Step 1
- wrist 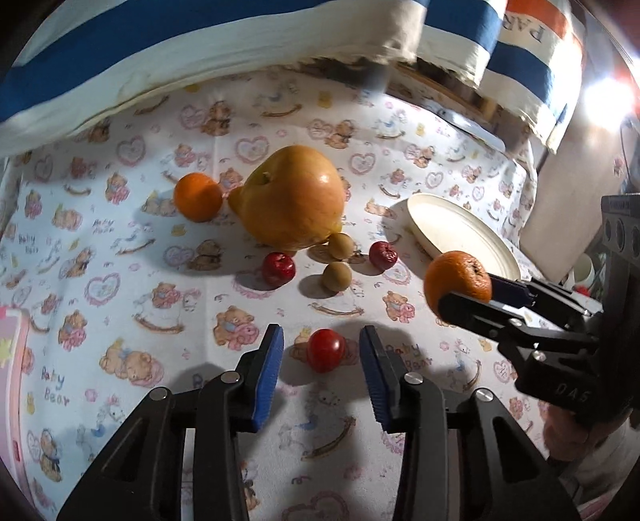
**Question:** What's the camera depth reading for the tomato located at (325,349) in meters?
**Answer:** approx. 0.140m

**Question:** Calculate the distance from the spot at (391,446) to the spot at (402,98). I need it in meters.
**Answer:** approx. 0.419m

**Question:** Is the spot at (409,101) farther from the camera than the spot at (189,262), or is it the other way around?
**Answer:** the spot at (409,101)

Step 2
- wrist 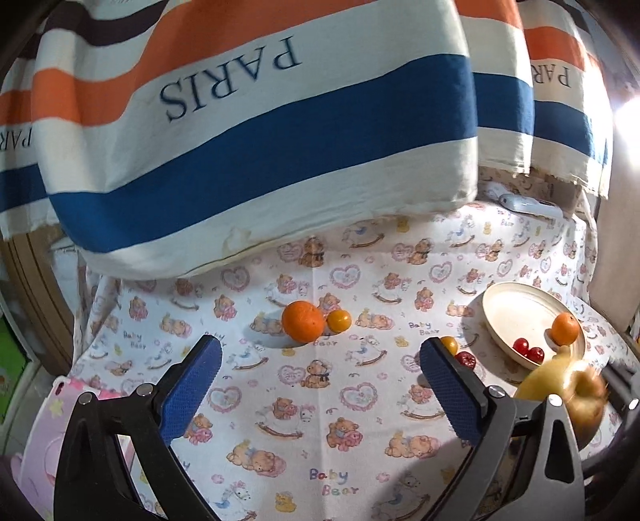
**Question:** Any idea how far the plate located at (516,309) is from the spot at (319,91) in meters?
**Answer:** approx. 0.389m

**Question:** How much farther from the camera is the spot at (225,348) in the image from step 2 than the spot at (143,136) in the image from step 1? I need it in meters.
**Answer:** 0.097m

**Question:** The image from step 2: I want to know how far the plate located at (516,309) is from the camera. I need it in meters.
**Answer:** approx. 0.287m

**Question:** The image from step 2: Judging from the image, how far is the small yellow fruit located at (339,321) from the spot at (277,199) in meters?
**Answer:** approx. 0.162m

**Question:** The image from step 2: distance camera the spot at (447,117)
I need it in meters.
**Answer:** approx. 0.124m

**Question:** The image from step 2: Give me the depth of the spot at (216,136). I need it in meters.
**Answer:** approx. 0.171m

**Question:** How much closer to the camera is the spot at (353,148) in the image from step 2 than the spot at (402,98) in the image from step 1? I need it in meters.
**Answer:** 0.125m

